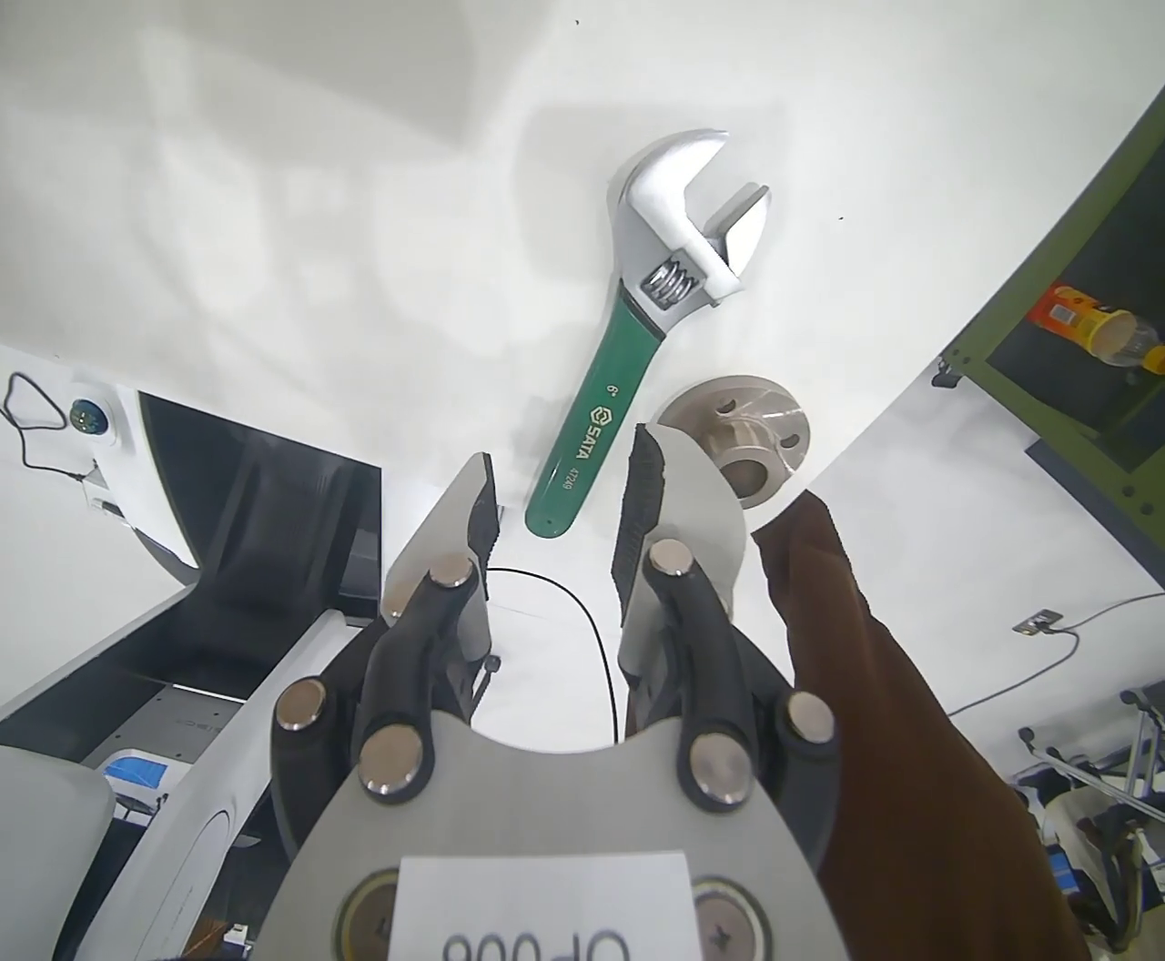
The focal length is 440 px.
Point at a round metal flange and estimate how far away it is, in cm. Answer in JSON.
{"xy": [746, 421], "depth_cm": 15.2}
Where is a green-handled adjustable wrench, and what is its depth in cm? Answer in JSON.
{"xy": [677, 268], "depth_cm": 12.2}
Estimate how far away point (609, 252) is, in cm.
12.8
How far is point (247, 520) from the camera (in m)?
0.603
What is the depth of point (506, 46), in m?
0.098
